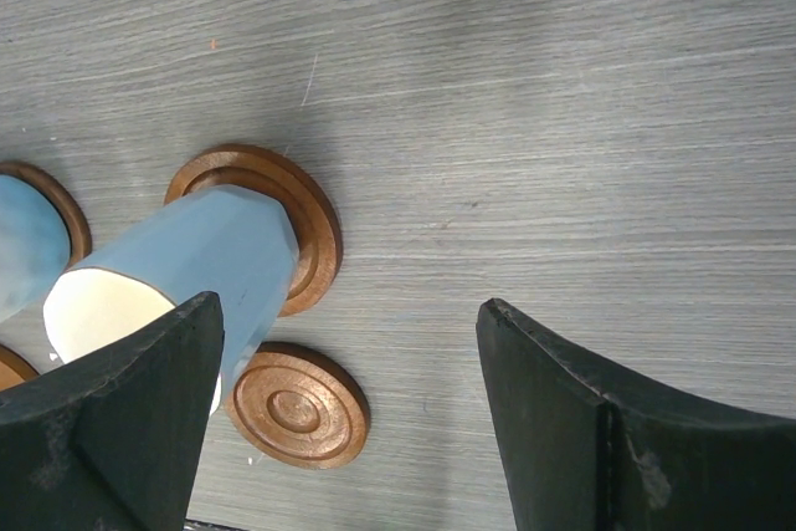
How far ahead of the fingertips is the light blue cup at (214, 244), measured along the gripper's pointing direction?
6.5cm
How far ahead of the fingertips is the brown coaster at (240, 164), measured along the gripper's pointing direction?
13.6cm
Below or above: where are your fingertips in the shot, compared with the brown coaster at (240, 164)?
below
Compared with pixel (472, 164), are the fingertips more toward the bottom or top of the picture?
bottom
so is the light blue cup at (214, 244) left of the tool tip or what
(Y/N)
Y
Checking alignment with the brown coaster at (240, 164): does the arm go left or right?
left
